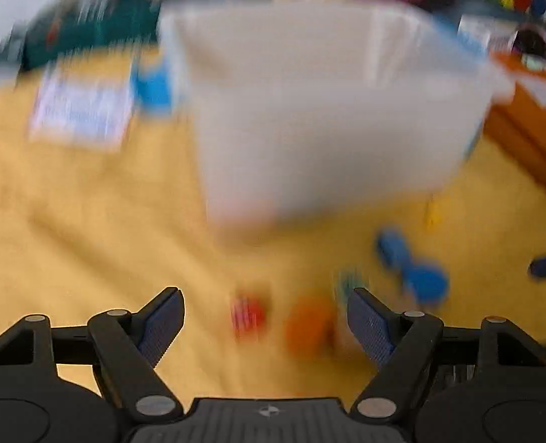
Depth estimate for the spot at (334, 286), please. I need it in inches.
10.5 inches
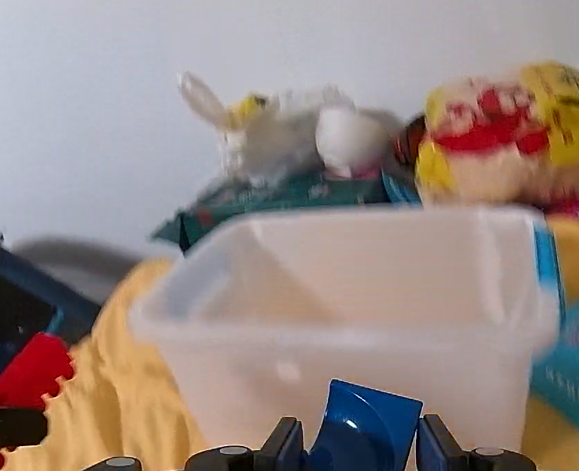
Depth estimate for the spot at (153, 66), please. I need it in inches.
32.4 inches
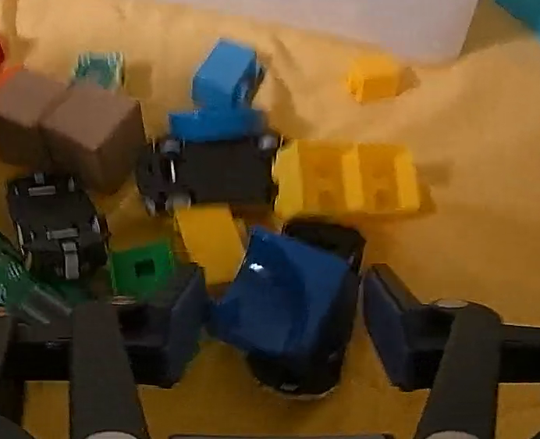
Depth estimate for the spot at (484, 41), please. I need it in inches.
11.4 inches
